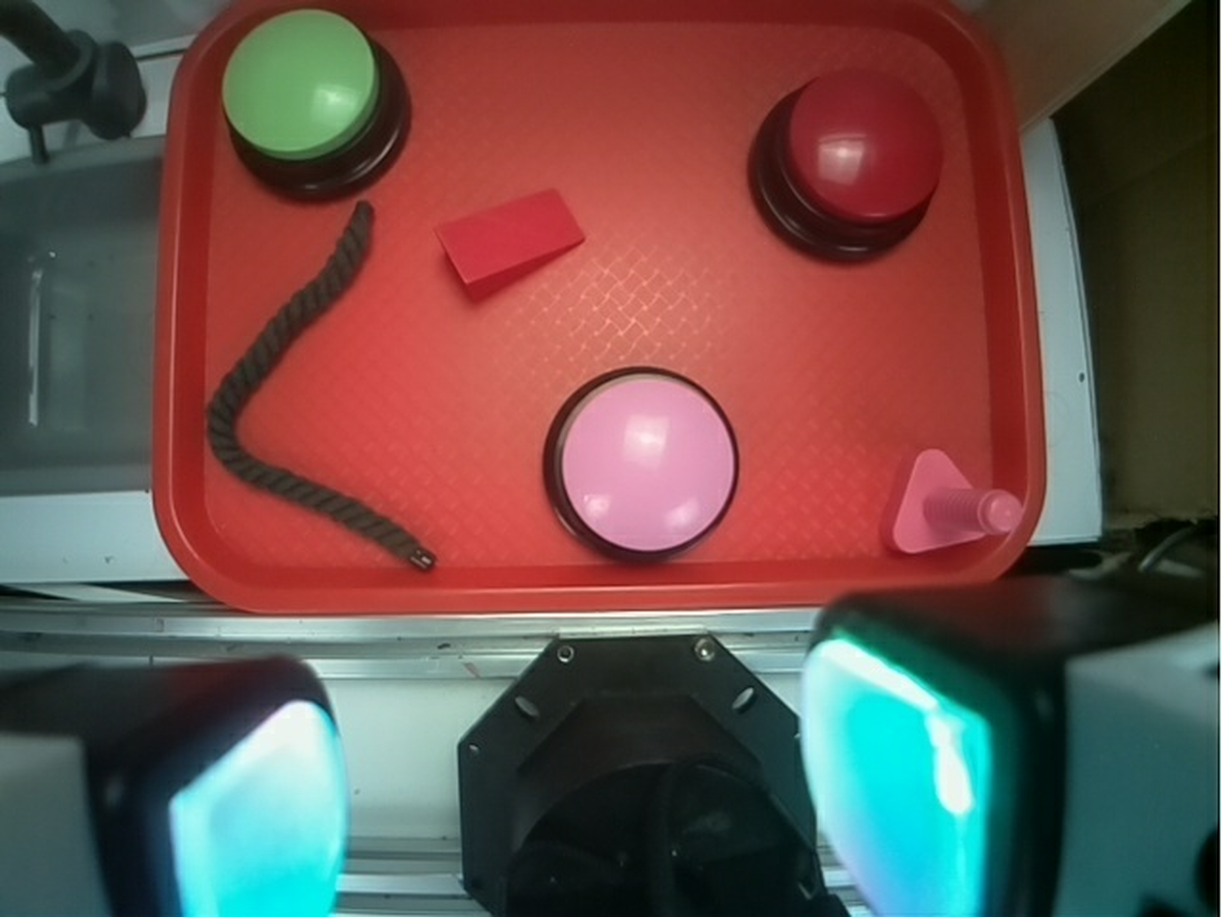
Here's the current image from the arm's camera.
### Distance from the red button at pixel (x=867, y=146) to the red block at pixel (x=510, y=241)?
16.2 centimeters

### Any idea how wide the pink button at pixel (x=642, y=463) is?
8.0 centimeters

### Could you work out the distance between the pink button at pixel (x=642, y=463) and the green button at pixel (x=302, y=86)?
22.0 centimeters

